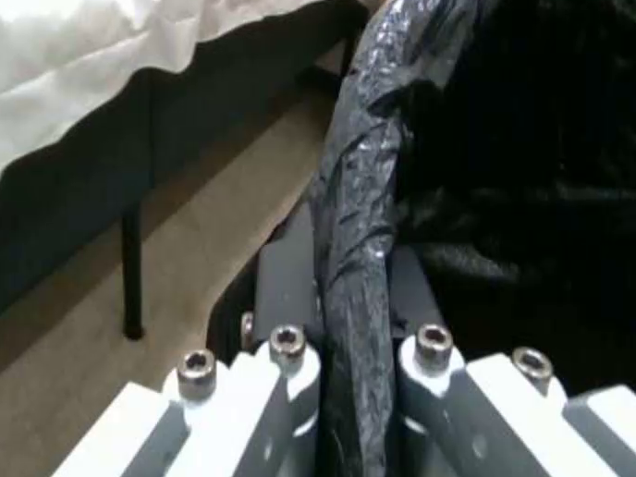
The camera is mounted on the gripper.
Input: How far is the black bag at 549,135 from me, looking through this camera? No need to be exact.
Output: The black bag at 549,135 sits about 19 centimeters away.
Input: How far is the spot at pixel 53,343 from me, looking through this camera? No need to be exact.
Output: The spot at pixel 53,343 sits about 60 centimeters away.
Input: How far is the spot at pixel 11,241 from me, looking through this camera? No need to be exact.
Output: The spot at pixel 11,241 sits about 36 centimeters away.
